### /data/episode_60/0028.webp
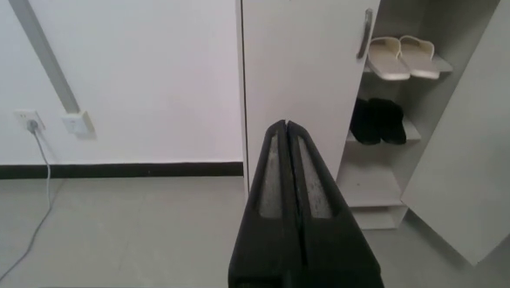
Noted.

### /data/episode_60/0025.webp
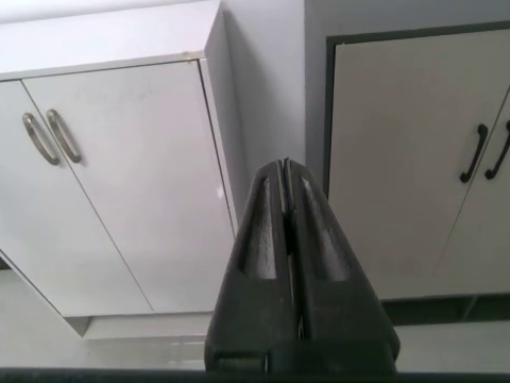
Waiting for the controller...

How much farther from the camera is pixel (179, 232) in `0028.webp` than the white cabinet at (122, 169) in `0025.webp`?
40 centimetres.
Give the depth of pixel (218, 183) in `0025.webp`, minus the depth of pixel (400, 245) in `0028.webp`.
-33 centimetres.
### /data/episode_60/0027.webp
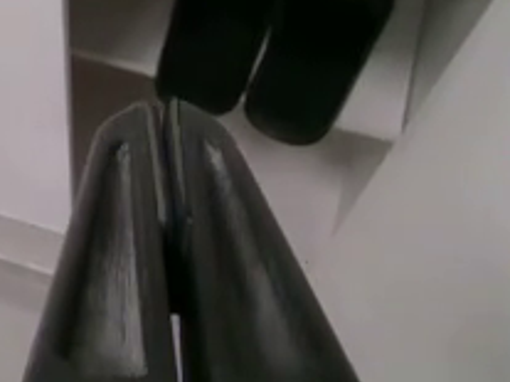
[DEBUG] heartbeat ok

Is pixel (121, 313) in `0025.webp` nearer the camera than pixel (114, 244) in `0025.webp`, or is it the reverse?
Pixel (114, 244) in `0025.webp`.
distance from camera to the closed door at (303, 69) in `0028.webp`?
64 centimetres.
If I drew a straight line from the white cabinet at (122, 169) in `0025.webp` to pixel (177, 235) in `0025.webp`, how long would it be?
23 centimetres.
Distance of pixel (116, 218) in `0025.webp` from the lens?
80 centimetres.
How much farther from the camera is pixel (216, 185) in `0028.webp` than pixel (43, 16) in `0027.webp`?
69 centimetres.
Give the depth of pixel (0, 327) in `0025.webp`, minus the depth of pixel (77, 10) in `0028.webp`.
23 centimetres.
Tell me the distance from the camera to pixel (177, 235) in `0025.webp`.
85 centimetres.
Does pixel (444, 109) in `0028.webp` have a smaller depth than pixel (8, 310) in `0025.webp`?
Yes.
